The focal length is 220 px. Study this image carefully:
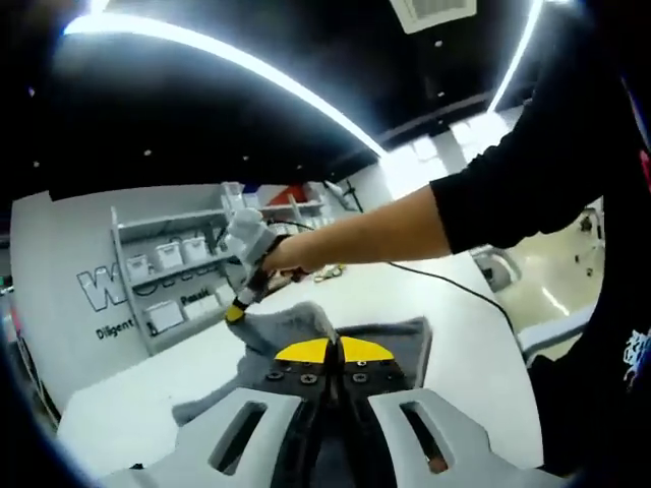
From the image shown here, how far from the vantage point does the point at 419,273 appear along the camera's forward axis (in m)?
0.597

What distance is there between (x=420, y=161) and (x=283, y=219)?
3804 mm

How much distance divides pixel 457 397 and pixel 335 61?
126.30 inches

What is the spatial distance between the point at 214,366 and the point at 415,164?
5.857 m

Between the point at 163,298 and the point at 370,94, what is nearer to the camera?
the point at 163,298

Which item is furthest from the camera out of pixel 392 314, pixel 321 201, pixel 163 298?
pixel 321 201

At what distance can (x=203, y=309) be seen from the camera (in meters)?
2.102

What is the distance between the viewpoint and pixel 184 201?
264.2cm

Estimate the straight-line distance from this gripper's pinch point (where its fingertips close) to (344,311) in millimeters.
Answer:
452

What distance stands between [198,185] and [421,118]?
4908 mm

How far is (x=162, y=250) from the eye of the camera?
1.635 meters

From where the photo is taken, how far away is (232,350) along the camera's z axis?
52.0 centimetres

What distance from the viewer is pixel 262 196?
4.233m

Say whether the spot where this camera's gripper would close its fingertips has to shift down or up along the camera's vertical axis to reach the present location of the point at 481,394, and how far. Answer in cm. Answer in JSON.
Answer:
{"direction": "down", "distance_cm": 9.3}

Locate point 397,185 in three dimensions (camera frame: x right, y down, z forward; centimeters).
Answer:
(181.2, -153.5, 539.7)

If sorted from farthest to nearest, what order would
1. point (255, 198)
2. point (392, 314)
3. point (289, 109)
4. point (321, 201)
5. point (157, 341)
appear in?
point (321, 201), point (255, 198), point (289, 109), point (157, 341), point (392, 314)

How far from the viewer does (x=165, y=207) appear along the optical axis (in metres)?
2.338

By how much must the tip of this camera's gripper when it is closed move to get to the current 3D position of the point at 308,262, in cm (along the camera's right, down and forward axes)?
(-2.6, -2.3, 17.5)

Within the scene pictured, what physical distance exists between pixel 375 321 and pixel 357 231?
0.236 metres

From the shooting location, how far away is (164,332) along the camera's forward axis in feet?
4.889

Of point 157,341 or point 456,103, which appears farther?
point 456,103

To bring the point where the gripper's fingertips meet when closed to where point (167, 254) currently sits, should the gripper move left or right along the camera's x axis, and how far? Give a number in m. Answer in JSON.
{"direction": "left", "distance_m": 1.575}

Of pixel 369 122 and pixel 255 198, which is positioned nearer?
pixel 255 198

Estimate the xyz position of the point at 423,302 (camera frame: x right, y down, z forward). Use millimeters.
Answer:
(196, 122, 404)

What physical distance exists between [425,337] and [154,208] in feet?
10.496

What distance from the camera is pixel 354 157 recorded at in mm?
5037

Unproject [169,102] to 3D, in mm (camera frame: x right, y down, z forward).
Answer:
(-1672, -1480, 1416)
